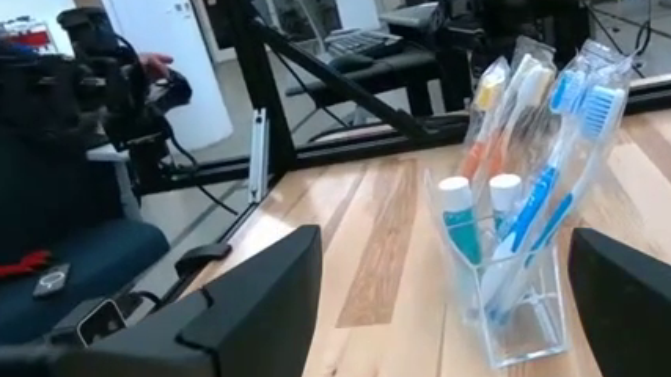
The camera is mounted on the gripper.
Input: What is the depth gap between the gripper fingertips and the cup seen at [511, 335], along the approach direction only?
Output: around 195 millimetres
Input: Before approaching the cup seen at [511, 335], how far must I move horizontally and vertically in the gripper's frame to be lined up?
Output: 68 millimetres right, 185 millimetres down
